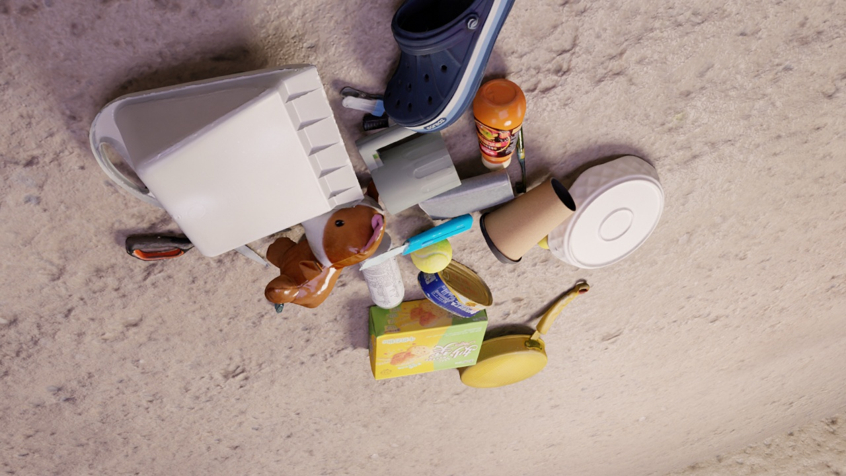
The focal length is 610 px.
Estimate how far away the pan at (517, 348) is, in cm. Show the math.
Endpoints: (458, 370), (589, 289)
Physical span ≈ 32.0 cm
Span in pixels = √((589 - 458)² + (370 - 289)²) = 154 px
Depth = focal length × physical span / span in pixels = 610 × 32.0 / 154 = 126.8 cm
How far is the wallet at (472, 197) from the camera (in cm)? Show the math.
Endpoints: (419, 207), (510, 182)
Physical span ≈ 13.6 cm
Span in pixels = √((510 - 419)² + (207 - 182)²) = 94 px
Depth = focal length × physical span / span in pixels = 610 × 13.6 / 94 = 88.3 cm
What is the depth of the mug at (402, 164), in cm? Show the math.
Endpoints: (393, 126), (424, 200)
Physical span ≈ 10.5 cm
Span in pixels = √((424 - 393)² + (200 - 126)²) = 80 px
Depth = focal length × physical span / span in pixels = 610 × 10.5 / 80 = 80.1 cm
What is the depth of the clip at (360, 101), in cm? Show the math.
Endpoints: (340, 94), (384, 107)
Physical span ≈ 5.5 cm
Span in pixels = √((384 - 340)² + (107 - 94)²) = 46 px
Depth = focal length × physical span / span in pixels = 610 × 5.5 / 46 = 72.9 cm
